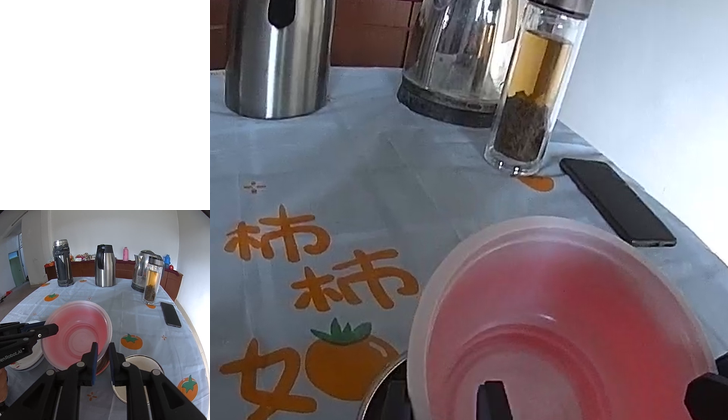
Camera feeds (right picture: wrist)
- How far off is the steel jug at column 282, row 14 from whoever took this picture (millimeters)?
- About 415 millimeters.
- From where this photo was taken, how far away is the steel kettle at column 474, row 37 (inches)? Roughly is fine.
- About 22 inches.
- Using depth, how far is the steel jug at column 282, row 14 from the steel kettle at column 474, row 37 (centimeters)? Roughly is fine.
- About 25 centimeters.
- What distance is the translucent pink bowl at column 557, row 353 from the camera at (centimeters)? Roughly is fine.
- About 18 centimeters.
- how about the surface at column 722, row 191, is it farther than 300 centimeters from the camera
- No.
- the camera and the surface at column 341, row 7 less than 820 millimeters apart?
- No.
